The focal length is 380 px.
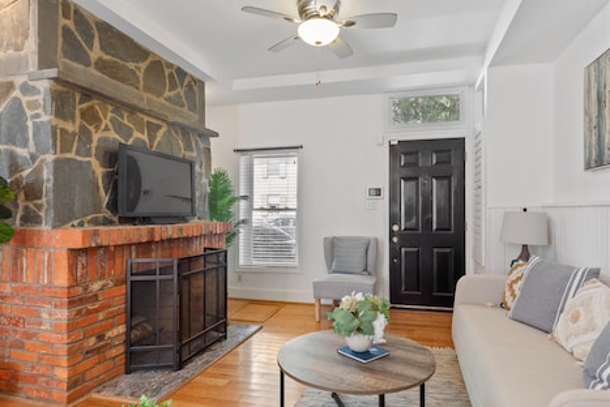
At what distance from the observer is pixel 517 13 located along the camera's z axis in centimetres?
257

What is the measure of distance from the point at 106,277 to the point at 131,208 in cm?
56

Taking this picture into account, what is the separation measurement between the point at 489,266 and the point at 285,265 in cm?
247

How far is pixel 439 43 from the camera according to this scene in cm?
358

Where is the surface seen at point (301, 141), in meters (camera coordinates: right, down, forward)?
(-0.04, -0.80, 4.98)

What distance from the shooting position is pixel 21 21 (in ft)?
8.22

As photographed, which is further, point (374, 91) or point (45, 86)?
point (374, 91)

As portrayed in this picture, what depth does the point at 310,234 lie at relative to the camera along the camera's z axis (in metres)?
4.93

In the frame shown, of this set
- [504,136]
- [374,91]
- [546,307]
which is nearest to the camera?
[546,307]

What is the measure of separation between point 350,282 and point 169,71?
274cm

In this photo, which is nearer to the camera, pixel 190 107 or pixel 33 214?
pixel 33 214

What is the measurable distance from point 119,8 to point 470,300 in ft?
11.1

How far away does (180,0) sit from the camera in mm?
2928

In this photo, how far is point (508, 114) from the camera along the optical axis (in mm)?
3488

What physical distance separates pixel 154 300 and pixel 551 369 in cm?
265

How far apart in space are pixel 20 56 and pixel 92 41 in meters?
0.49

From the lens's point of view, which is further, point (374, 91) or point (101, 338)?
point (374, 91)

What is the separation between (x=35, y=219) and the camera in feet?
8.10

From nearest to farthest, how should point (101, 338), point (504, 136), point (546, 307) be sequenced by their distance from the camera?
point (546, 307) < point (101, 338) < point (504, 136)

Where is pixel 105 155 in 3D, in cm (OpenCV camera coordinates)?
(-146, -35, 287)

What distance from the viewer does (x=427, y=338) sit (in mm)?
3502

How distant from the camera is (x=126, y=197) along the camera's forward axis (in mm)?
2909

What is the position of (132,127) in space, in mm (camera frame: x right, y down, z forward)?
(-1387, -613, 3153)
